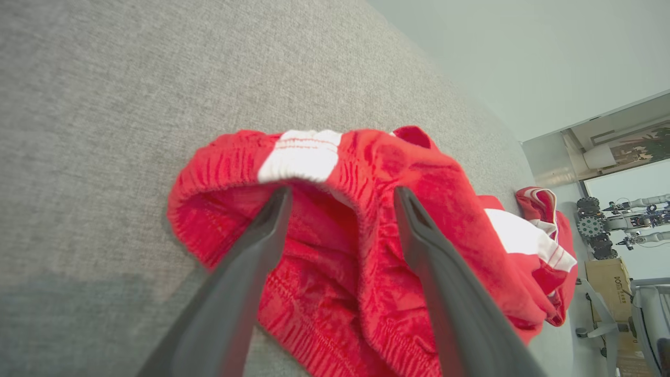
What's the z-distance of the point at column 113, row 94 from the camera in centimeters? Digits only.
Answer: 10.0
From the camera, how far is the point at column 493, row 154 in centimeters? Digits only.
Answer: 36.7
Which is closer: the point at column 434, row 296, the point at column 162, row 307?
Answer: point at column 434, row 296
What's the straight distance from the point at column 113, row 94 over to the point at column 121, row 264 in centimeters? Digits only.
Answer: 6.8
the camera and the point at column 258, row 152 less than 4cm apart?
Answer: No
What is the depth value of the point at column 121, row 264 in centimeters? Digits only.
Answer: 8.8
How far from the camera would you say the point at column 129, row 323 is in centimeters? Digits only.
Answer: 8.6
